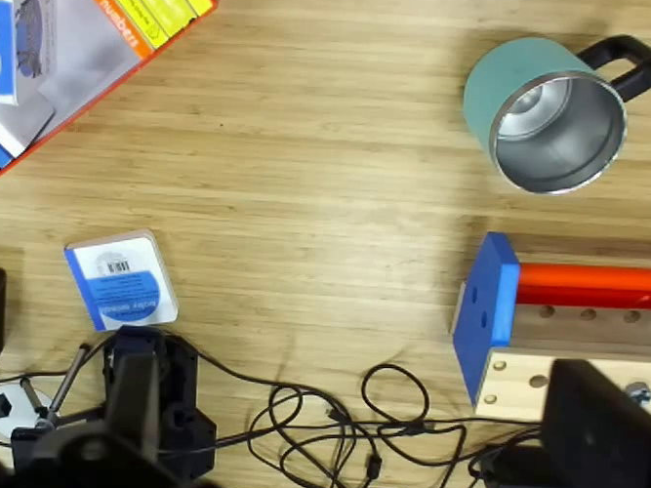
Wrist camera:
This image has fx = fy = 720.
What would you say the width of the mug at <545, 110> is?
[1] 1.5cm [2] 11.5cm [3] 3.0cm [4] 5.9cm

[2] 11.5cm

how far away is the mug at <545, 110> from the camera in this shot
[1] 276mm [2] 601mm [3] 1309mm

[2] 601mm

